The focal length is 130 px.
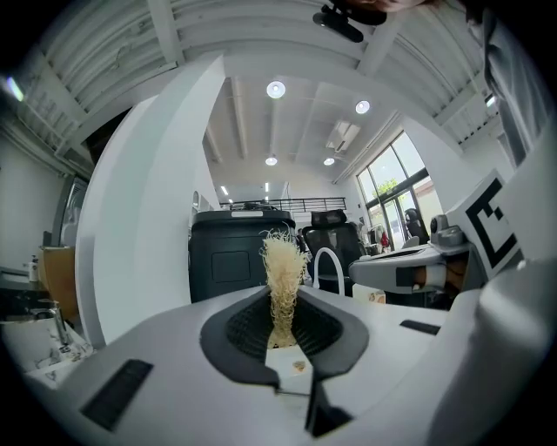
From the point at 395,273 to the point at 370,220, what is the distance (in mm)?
6518

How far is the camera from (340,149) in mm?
4674

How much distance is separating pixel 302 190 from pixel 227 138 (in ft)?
13.170

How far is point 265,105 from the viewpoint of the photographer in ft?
11.061

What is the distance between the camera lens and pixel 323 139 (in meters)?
4.604

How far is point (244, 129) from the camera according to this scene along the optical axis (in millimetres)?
4170

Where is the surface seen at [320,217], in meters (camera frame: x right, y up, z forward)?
(0.377, 0.040, 1.137)

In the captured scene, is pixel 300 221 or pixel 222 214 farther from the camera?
pixel 300 221

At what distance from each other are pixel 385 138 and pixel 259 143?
15.553ft

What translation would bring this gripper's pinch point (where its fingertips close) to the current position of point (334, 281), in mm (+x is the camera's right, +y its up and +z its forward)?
(253, -226, 442)

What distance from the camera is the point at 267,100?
3212mm

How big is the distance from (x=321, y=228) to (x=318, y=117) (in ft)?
14.820

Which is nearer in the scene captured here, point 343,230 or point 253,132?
point 343,230

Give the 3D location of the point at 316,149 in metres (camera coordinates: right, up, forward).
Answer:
(1.623, 3.109, 5.095)

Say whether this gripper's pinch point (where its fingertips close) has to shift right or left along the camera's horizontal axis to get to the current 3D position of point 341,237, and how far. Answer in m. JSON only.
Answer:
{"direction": "right", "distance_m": 0.540}

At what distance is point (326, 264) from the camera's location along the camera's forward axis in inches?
37.59

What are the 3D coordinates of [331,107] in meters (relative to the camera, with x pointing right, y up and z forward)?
(1.690, 3.671, 3.253)

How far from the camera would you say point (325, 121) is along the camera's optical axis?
3.803 metres

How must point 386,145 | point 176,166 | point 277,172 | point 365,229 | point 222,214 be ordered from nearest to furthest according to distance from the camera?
point 176,166 → point 222,214 → point 386,145 → point 365,229 → point 277,172

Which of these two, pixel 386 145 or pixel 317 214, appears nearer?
pixel 317 214

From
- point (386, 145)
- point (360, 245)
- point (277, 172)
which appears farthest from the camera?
point (277, 172)

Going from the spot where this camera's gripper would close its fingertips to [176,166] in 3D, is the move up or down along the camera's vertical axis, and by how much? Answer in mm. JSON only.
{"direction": "up", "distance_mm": 236}

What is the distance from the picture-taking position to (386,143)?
3.487 meters

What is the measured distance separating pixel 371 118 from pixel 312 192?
4.016 m

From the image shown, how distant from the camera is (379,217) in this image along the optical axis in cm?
478.4

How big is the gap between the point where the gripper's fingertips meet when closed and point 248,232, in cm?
48.2

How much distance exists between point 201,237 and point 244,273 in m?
0.245
